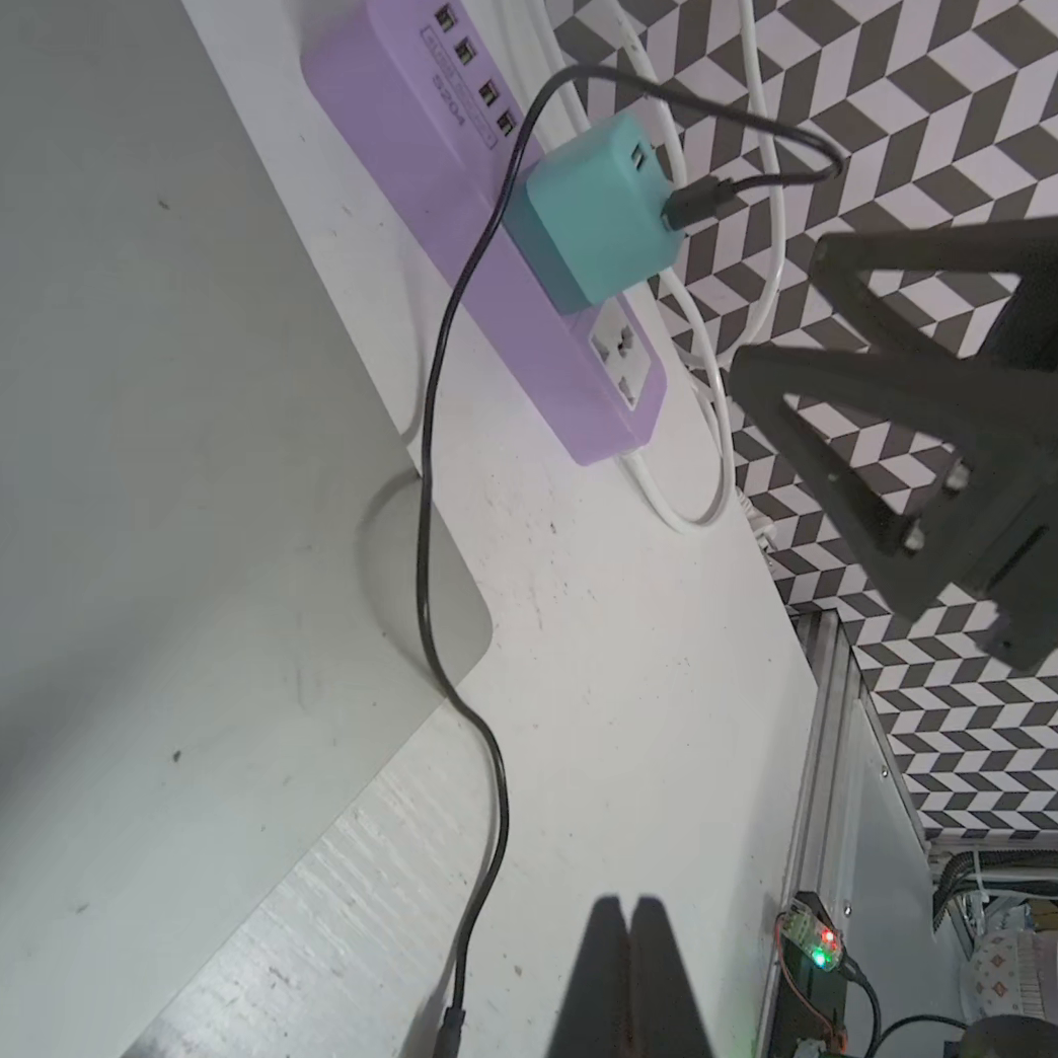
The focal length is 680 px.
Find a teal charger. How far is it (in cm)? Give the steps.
Position in the image: (595, 239)
Opposite edges: (524, 254), (666, 177)
Size in the image = sqrt((666 - 524)**2 + (254 - 177)**2) = 162 px
Real size ~ 5.4 cm
Depth = focal length * real size / size in the image = 680 * 5.4 / 162 = 22.7 cm
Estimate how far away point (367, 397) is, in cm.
20.2
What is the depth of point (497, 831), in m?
0.22
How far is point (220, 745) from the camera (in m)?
0.15
